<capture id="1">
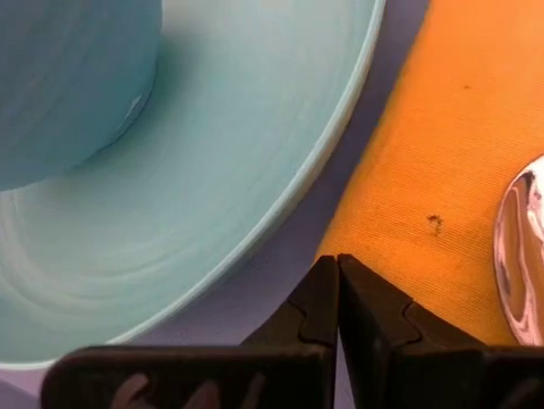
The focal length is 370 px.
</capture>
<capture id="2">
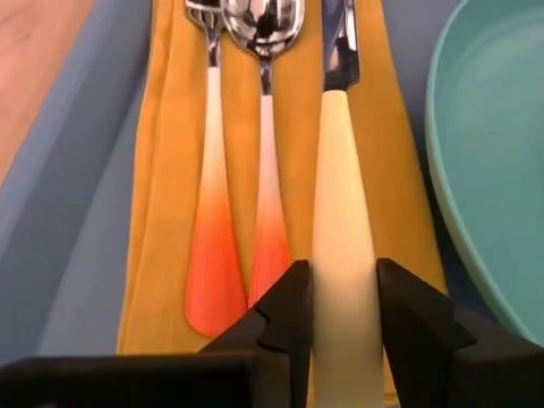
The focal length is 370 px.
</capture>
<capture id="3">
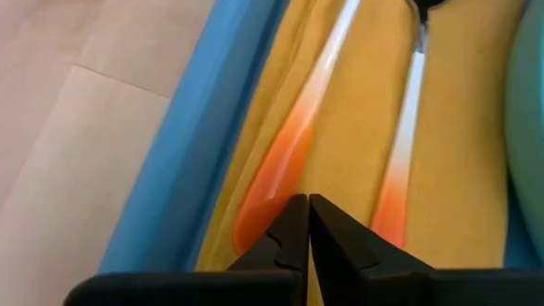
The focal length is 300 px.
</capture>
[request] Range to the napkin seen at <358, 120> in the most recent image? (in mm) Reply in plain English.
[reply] The napkin seen at <358, 120> in the most recent image sits about 115 mm away.
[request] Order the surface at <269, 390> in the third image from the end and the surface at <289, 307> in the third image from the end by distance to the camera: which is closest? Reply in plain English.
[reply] The nearer one is the surface at <269, 390> in the third image from the end.
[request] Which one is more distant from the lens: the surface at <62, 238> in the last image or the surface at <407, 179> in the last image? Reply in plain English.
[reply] The surface at <407, 179> in the last image is farther.
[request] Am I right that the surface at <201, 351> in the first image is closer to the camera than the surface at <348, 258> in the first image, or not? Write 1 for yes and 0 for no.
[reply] 1
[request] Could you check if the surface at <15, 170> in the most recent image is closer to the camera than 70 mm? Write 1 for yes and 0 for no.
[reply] 0
